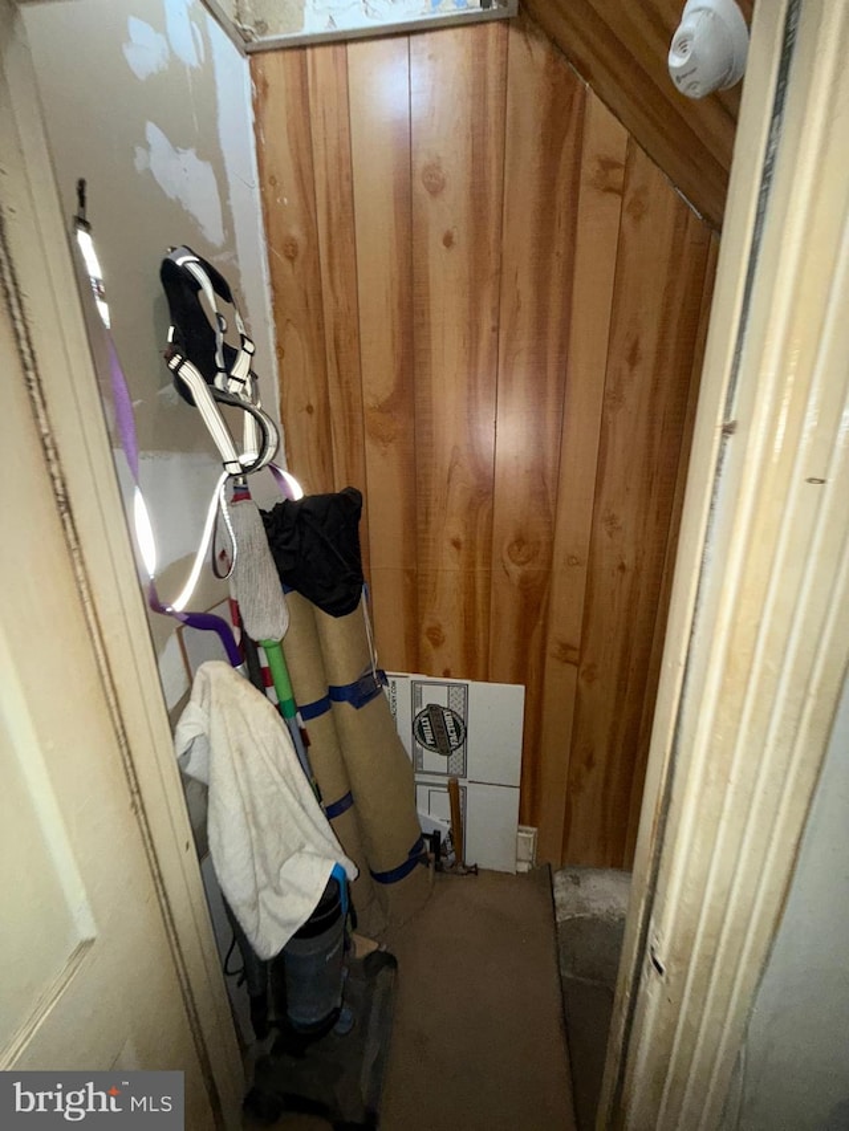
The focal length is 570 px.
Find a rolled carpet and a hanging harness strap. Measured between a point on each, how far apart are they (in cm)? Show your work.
Rolled carpet: at (328, 757), depth ~ 131.9 cm
Hanging harness strap: at (215, 361), depth ~ 92.0 cm
Difference in the image plane ~ 77.7 cm
Depth difference = 131.9 - 92.0 = 39.9 cm
Straight-line distance = sqrt(difference in the image plane**2 + depth difference**2) = sqrt(77.7**2 + 39.9**2) = 87.3 cm
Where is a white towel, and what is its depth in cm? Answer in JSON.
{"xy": [256, 809], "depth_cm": 99.1}
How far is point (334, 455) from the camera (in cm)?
134.6
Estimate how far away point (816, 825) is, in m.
0.56
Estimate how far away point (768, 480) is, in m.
0.50
